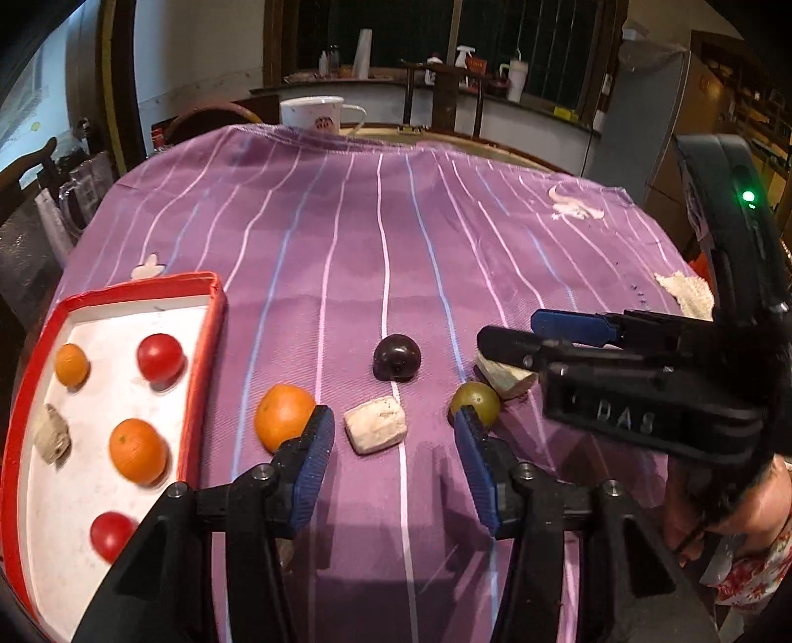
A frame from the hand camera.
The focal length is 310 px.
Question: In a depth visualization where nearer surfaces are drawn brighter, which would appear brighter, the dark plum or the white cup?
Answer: the dark plum

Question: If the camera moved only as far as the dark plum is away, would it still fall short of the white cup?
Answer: yes

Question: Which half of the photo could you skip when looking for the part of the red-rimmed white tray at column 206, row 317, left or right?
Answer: right

